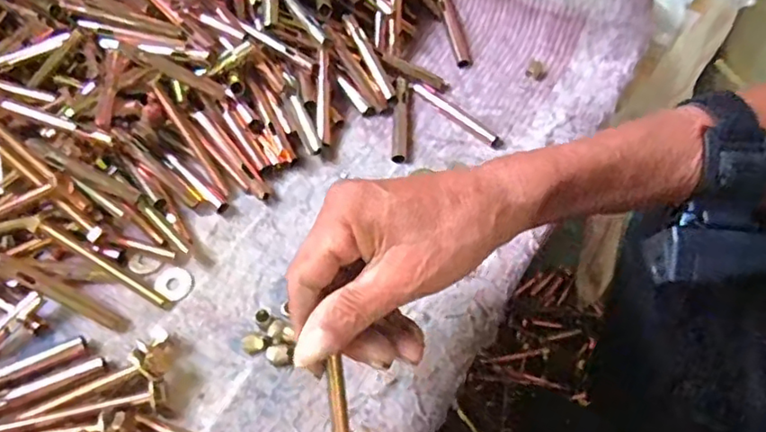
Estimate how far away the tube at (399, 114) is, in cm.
48.0
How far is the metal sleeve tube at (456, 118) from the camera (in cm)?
48.4
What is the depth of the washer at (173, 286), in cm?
41.2
